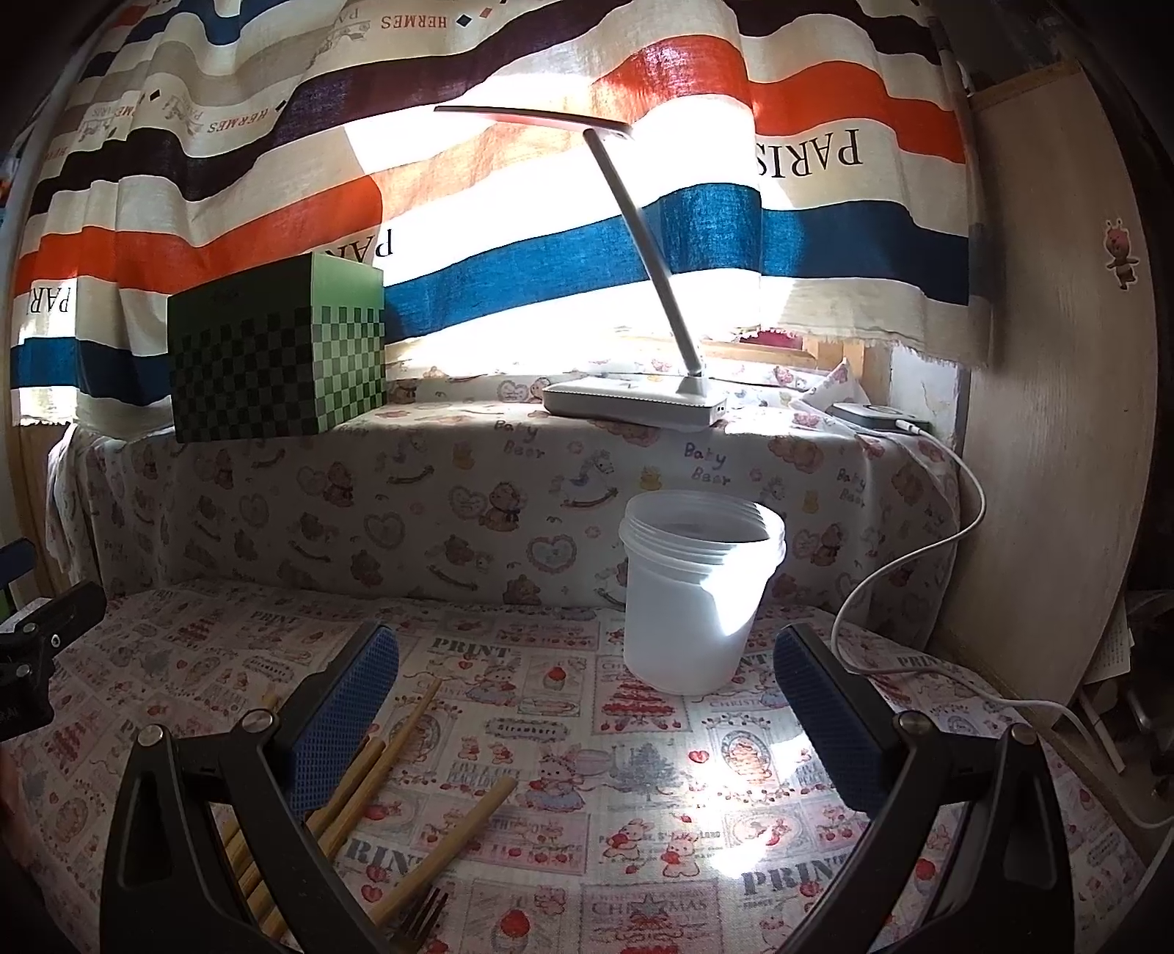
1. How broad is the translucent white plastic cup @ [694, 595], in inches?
Roughly 3.1 inches.
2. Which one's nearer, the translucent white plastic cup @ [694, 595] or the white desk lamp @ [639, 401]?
Should be the translucent white plastic cup.
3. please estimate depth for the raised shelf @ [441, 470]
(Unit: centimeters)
30.8 centimeters, roughly.
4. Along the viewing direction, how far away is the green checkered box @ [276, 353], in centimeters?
About 25.4 centimeters.
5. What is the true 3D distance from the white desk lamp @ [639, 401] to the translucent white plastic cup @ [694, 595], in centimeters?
It comes to 13.8 centimeters.
